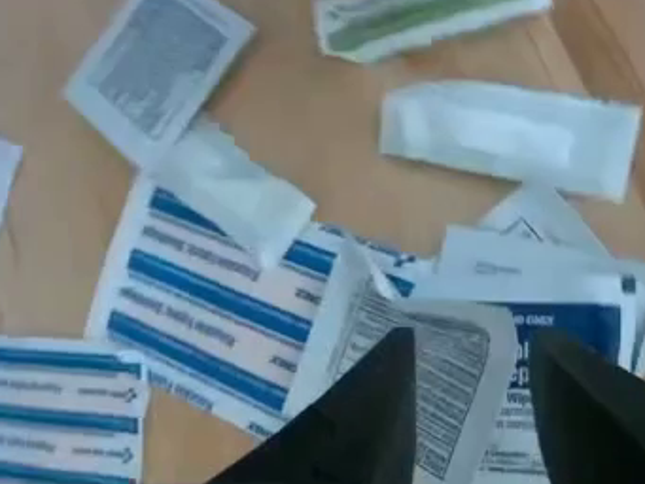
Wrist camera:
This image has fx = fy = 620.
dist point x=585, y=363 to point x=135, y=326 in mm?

128 mm

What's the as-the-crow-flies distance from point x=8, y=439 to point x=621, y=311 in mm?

171 mm

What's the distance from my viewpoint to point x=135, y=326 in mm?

178 mm

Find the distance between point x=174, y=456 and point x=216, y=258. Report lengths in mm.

53 mm

